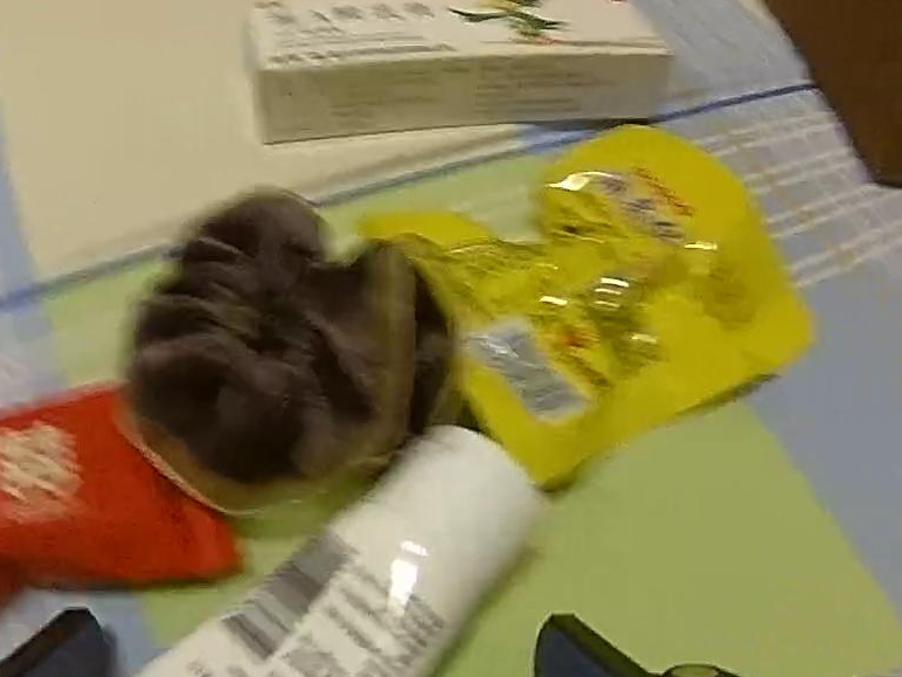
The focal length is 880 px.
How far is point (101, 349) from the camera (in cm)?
20.1
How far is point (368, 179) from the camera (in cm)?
23.4
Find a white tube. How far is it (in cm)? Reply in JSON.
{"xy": [303, 670], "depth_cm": 13.8}
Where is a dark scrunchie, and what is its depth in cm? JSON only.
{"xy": [285, 366], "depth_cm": 16.1}
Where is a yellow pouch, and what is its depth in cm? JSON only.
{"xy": [630, 308], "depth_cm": 19.7}
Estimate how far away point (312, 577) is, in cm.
14.5
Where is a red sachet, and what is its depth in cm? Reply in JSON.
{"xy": [46, 501], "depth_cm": 15.5}
